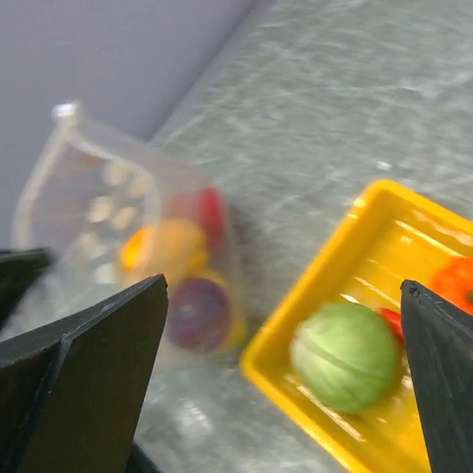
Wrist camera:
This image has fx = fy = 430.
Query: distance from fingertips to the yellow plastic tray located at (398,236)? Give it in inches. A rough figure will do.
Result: 14 inches
